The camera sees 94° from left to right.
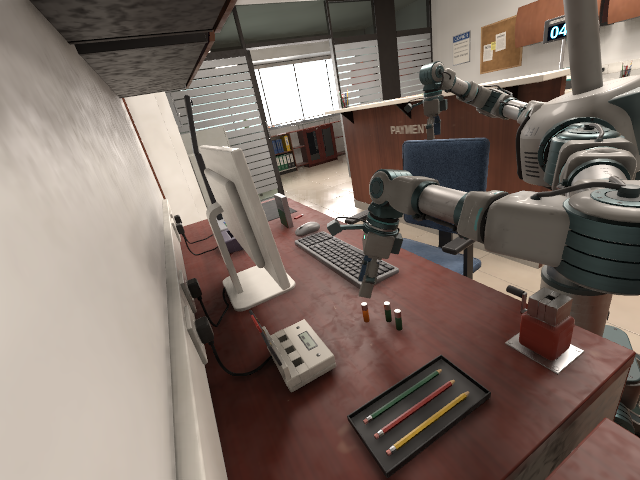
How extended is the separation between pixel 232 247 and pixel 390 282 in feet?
2.195

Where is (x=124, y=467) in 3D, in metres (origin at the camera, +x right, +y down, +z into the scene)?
(-0.130, 0.152, 0.199)

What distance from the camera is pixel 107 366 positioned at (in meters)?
0.231

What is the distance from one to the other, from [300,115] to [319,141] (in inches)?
29.58

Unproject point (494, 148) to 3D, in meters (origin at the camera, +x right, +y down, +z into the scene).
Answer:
(1.122, -0.589, 1.920)

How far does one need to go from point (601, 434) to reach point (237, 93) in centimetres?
450.4

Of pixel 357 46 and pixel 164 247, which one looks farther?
pixel 357 46

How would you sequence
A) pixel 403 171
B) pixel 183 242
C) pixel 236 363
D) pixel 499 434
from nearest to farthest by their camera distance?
pixel 499 434 < pixel 403 171 < pixel 236 363 < pixel 183 242

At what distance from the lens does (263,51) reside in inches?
224.03

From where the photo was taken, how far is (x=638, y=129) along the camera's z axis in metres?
0.589

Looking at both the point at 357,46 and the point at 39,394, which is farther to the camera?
the point at 357,46

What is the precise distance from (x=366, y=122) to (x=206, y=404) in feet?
9.777

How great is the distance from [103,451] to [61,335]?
76 mm

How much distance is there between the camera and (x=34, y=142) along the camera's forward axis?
0.845 ft

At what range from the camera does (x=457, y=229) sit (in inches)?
15.98

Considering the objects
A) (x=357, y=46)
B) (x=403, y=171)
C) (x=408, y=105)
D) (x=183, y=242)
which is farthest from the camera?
(x=357, y=46)

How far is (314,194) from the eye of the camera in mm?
4661

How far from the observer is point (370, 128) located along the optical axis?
9.685ft

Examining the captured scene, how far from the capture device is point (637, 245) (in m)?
0.265

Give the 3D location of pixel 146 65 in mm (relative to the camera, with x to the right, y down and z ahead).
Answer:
(-533, -536, 917)

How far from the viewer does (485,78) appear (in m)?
4.601

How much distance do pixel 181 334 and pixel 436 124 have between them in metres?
1.136

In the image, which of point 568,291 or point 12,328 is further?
point 568,291
